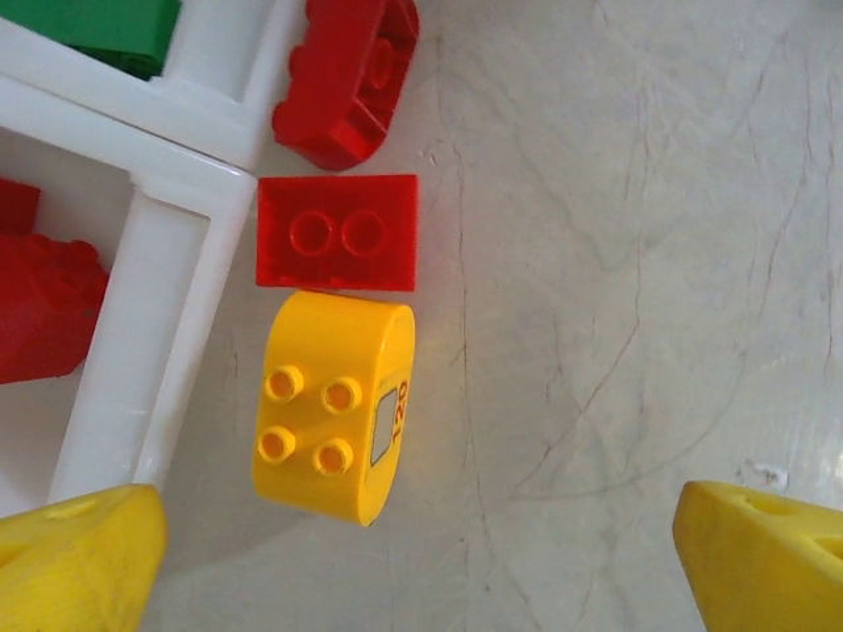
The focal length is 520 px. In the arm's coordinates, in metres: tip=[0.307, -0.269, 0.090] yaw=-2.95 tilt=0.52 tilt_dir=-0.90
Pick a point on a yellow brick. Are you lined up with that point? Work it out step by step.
Yellow brick: at (332, 406)
Spot straight below the gripper: (474, 430)
Offset right in the image ≈ -0.029 m
Offset up in the image ≈ 0.014 m
Image right, in the arm's axes = (cos(yaw), sin(yaw)) = (cos(-2.95), sin(-2.95)) = (-0.982, -0.190)
Image up, in the arm's axes = (-sin(yaw), cos(yaw)) = (0.190, -0.982)
Move = offset right × image right + offset up × image up = -0.029 × (-0.982, -0.190) + 0.014 × (0.190, -0.982) = (0.031, -0.008) m
Target = tip + move = (0.307, -0.269) + (0.031, -0.008) = (0.338, -0.277) m
Length of the move = √(0.031² + (-0.008)²) = 0.032 m
Lined up (within 0.02 m)? 0.032 ≥ 0.02, so no
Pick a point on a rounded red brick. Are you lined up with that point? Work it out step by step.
Rounded red brick: at (347, 79)
Spot straight below the gripper: (474, 430)
Offset right in the image ≈ -0.028 m
Offset up in the image ≈ 0.098 m
Image right, in the arm's axes = (cos(yaw), sin(yaw)) = (cos(-2.95), sin(-2.95)) = (-0.982, -0.190)
Image up, in the arm's axes = (-sin(yaw), cos(yaw)) = (0.190, -0.982)
Move = offset right × image right + offset up × image up = -0.028 × (-0.982, -0.190) + 0.098 × (0.190, -0.982) = (0.046, -0.091) m
Target = tip + move = (0.307, -0.269) + (0.046, -0.091) = (0.353, -0.360) m
Length of the move = √(0.046² + (-0.091)²) = 0.102 m
Lined up (within 0.02 m)? 0.102 ≥ 0.02, so no
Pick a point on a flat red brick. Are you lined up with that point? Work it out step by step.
Flat red brick: at (339, 232)
Spot straight below the gripper: (474, 430)
Offset right in the image ≈ -0.035 m
Offset up in the image ≈ 0.060 m
Image right, in the arm's axes = (cos(yaw), sin(yaw)) = (cos(-2.95), sin(-2.95)) = (-0.982, -0.190)
Image up, in the arm's axes = (-sin(yaw), cos(yaw)) = (0.190, -0.982)
Move = offset right × image right + offset up × image up = -0.035 × (-0.982, -0.190) + 0.060 × (0.190, -0.982) = (0.046, -0.052) m
Target = tip + move = (0.307, -0.269) + (0.046, -0.052) = (0.353, -0.321) m
Length of the move = √(0.046² + (-0.052)²) = 0.069 m
Lined up (within 0.02 m)? 0.069 ≥ 0.02, so no
